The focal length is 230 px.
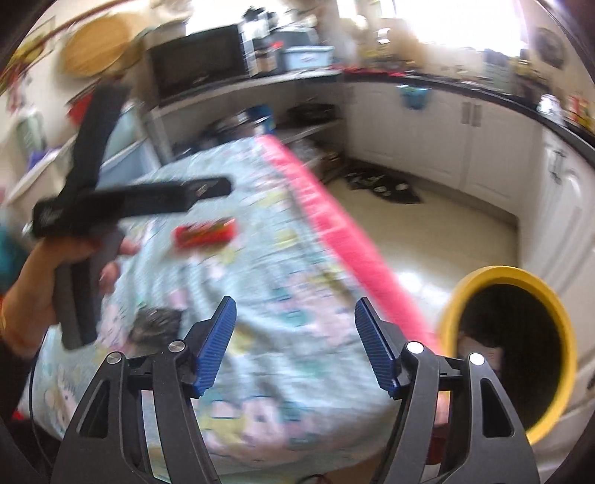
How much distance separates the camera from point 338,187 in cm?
146.3

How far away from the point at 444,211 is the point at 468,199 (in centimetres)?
20.1

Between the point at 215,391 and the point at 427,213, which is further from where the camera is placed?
the point at 427,213

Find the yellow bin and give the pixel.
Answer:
(509, 346)

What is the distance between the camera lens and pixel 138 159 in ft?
2.336

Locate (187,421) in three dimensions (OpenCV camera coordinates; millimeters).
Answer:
(-29, 48, 43)

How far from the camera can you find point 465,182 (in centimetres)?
104.4

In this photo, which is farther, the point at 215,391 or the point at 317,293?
the point at 317,293

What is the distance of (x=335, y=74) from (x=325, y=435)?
163.6 cm

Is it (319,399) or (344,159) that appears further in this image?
(344,159)

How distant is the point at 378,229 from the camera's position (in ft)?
3.641

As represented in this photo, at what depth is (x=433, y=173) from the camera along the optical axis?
1184 millimetres

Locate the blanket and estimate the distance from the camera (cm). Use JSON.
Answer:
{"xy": [260, 298], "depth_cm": 22.9}

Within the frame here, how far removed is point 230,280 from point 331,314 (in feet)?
0.401

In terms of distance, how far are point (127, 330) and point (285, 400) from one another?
0.206 meters

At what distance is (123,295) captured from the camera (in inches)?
9.92

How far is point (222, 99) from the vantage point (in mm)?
1121

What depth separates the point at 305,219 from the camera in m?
0.312

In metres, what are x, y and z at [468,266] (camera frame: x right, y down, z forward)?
(0.800, 0.102, 0.832)
